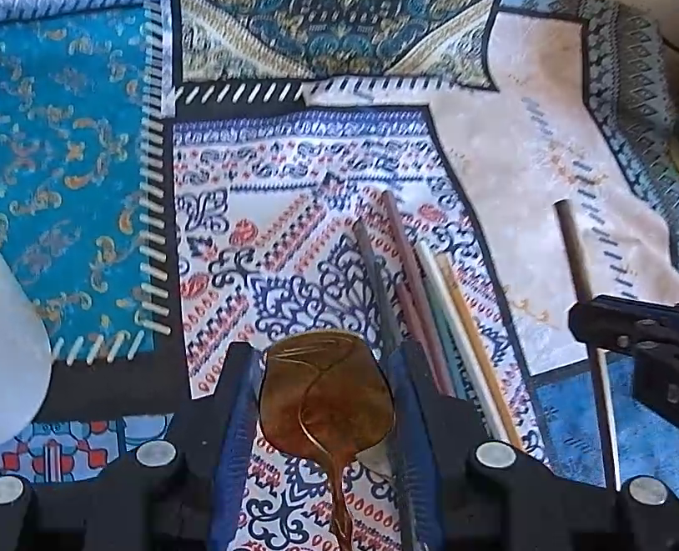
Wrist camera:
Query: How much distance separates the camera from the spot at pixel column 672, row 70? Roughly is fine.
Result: Depth: 40 centimetres.
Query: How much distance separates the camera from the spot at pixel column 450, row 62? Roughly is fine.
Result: Depth: 37 centimetres.
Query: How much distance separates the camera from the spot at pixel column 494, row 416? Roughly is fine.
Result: Depth: 24 centimetres.
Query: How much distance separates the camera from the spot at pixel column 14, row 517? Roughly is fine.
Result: Depth: 6 centimetres.
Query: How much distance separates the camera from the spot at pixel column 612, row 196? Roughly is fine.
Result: Depth: 32 centimetres.
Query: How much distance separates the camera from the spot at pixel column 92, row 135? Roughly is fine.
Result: Depth: 27 centimetres.
